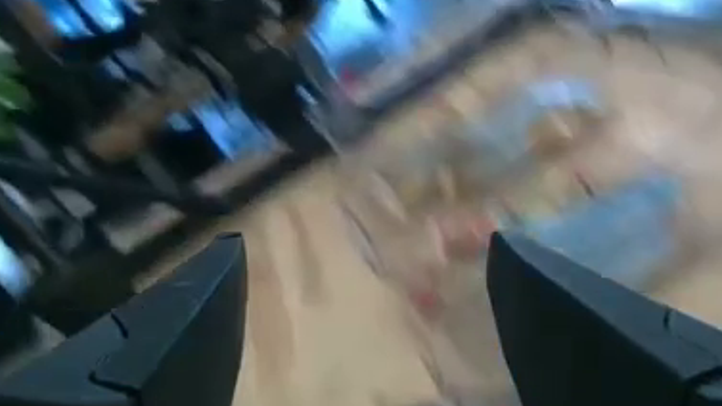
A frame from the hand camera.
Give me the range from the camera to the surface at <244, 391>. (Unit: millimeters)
518mm
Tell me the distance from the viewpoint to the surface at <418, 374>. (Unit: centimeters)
43.9cm
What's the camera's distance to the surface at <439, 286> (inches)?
18.6in
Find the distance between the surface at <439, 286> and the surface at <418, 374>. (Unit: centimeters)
6.7cm
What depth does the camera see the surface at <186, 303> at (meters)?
0.077m
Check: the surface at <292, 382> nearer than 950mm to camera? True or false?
True
